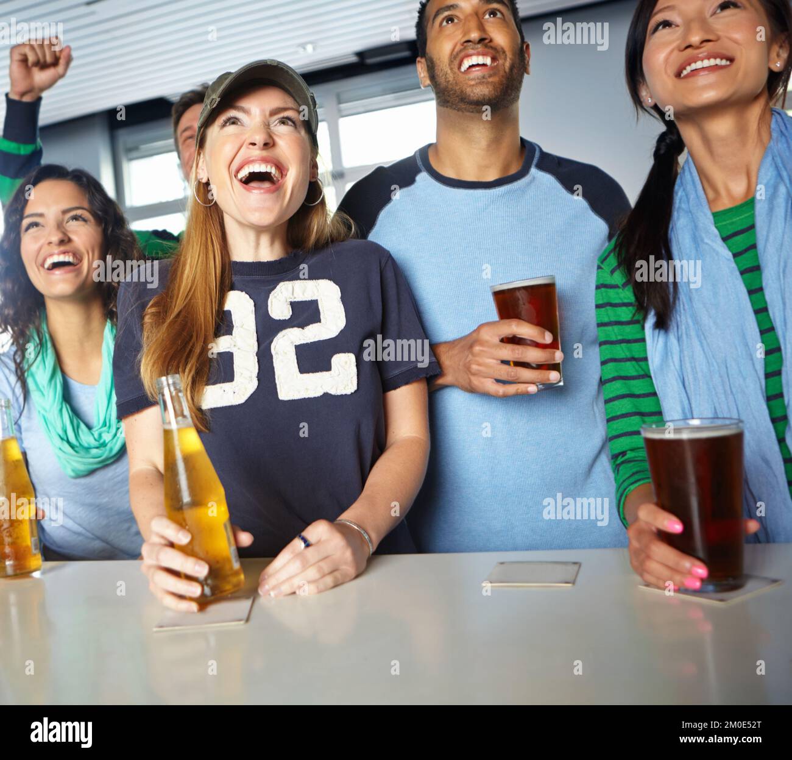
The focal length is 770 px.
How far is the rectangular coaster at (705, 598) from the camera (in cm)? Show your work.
Endpoints: (641, 590), (778, 580)
True span ≈ 15.3 cm
Span in the image = sqrt((778 - 641)^2 + (590 - 580)^2) = 137 px
Distance = focal length * true span / span in the image = 770 * 15.3 / 137 = 86.0 cm
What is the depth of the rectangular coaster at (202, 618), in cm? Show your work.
Endpoints: (157, 622), (251, 611)
True span ≈ 11.3 cm
Span in the image = sqrt((251 - 157)^2 + (622 - 611)^2) = 95 px
Distance = focal length * true span / span in the image = 770 * 11.3 / 95 = 91.6 cm
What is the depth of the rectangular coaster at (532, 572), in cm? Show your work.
Endpoints: (489, 574), (578, 573)
True span ≈ 11.5 cm
Span in the image = sqrt((578 - 489)^2 + (574 - 573)^2) = 89 px
Distance = focal length * true span / span in the image = 770 * 11.5 / 89 = 99.5 cm
